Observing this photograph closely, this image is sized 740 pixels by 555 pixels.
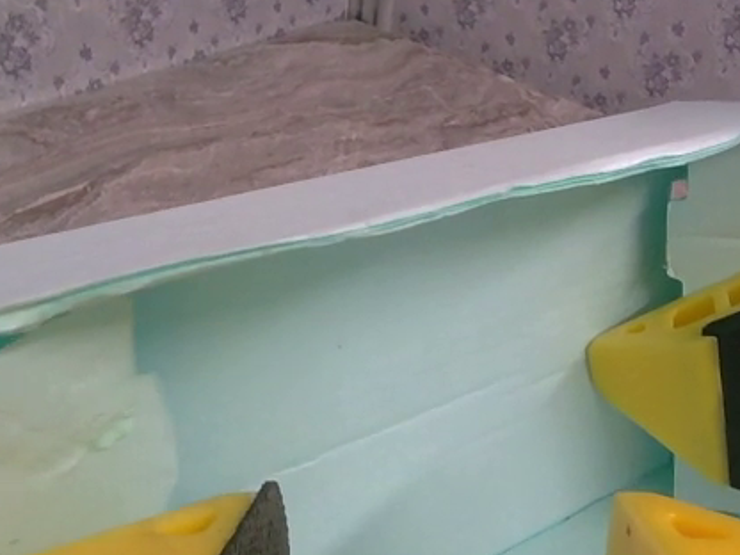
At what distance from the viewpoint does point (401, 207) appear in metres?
0.093

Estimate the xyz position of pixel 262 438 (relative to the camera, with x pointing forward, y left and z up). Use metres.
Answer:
(0.126, 0.019, -0.029)

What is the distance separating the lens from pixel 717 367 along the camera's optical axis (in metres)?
0.132

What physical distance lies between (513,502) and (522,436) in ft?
0.054

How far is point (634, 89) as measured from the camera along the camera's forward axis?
2.294ft

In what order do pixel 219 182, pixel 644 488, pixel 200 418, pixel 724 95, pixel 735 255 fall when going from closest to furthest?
pixel 200 418 → pixel 735 255 → pixel 644 488 → pixel 219 182 → pixel 724 95

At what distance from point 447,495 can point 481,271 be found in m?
0.050

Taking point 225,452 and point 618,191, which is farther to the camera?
point 618,191

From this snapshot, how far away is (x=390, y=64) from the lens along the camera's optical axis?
2.293 ft

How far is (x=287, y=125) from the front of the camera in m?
0.566

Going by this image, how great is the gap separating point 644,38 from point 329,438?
66.3 centimetres

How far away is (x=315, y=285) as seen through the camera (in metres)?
0.123

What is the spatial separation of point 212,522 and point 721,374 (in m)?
0.101

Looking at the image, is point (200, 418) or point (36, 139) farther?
point (36, 139)

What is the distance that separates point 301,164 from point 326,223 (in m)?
0.437

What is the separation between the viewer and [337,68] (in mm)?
673

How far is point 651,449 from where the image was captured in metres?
0.177

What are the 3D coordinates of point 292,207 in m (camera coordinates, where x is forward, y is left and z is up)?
(0.098, 0.011, 0.010)

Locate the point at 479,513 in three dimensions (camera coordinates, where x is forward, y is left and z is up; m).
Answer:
(0.155, -0.025, -0.053)

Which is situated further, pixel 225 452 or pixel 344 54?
pixel 344 54

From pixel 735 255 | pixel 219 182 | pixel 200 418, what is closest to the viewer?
pixel 200 418

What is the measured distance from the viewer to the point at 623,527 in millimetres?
84

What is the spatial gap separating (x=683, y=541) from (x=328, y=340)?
72mm
